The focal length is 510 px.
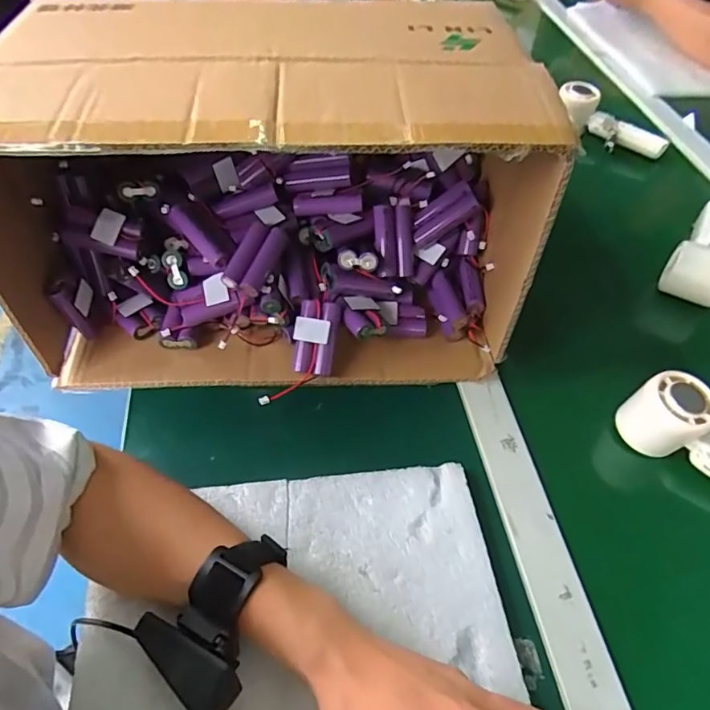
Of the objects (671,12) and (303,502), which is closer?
(303,502)

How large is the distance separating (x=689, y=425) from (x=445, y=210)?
0.272m

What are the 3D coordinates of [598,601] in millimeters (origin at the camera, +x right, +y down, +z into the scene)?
(231, 237, 475)

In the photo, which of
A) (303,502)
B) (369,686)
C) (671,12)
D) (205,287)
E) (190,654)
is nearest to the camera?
(369,686)

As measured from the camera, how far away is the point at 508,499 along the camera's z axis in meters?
0.404

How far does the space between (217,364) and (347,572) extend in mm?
223

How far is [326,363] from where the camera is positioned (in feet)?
1.493

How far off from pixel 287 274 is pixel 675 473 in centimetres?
38.5

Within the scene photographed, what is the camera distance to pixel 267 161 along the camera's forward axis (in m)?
0.474

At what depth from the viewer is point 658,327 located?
582 mm

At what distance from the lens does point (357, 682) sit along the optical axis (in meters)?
0.253

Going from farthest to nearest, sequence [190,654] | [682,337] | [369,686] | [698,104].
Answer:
[698,104]
[682,337]
[190,654]
[369,686]

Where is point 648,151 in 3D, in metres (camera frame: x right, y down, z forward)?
(0.410, -0.282, 0.743)

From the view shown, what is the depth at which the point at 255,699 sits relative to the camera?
293 mm

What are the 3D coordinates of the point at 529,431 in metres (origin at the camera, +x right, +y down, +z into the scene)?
(0.166, 0.075, 0.487)

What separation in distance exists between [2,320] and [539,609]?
1.625 m

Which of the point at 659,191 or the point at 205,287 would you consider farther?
the point at 659,191

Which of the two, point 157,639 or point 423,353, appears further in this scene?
point 423,353

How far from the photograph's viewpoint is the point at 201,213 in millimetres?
490

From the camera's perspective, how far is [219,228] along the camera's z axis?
47.9 centimetres

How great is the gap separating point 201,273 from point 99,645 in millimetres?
311

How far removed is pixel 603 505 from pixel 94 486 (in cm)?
43.3

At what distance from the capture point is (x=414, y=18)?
42.8 cm
